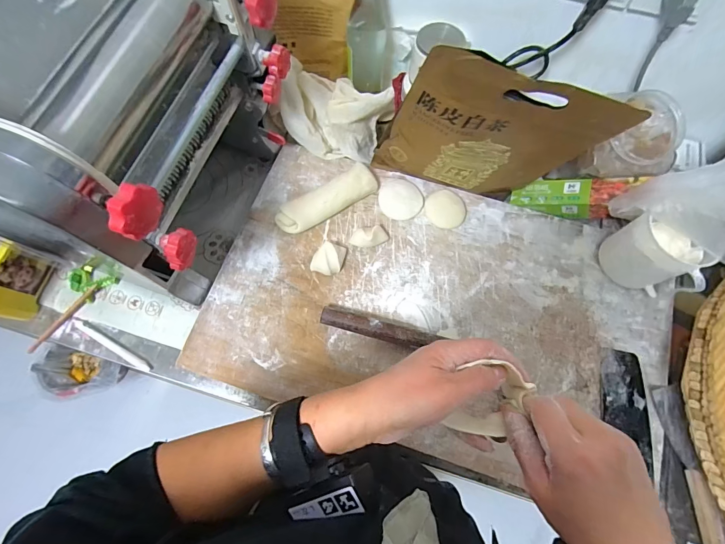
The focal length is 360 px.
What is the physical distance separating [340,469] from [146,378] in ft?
3.78

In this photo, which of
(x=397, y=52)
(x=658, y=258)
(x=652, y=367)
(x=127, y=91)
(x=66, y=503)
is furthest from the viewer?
(x=397, y=52)

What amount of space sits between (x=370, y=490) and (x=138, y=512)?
16.2 cm

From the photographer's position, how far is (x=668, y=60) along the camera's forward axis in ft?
1.63

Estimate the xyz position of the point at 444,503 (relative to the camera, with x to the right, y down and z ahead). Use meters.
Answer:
(0.083, 0.231, 0.364)

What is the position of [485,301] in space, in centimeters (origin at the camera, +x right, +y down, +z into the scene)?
(17.9, 4.3, 52.8)

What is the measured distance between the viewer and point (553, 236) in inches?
21.91

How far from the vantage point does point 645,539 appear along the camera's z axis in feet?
0.72

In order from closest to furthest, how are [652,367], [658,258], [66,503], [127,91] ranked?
[66,503], [127,91], [658,258], [652,367]

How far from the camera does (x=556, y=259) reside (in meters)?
0.55

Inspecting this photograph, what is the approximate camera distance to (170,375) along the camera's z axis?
20.93 inches

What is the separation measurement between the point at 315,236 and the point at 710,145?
64.0 cm

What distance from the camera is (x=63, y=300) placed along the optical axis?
0.58 meters

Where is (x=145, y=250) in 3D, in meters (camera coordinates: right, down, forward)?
(-0.218, -0.022, 0.365)

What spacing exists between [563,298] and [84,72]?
0.61 m

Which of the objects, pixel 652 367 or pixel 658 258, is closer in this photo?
pixel 658 258

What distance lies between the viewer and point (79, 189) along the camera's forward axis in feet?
0.92

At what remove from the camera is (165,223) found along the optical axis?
1.425ft

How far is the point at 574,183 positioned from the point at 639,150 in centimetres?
8.4

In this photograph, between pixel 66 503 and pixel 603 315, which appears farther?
pixel 603 315

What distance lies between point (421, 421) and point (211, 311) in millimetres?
368

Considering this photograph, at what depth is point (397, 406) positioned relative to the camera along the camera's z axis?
0.26 metres

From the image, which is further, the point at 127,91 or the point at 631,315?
the point at 631,315
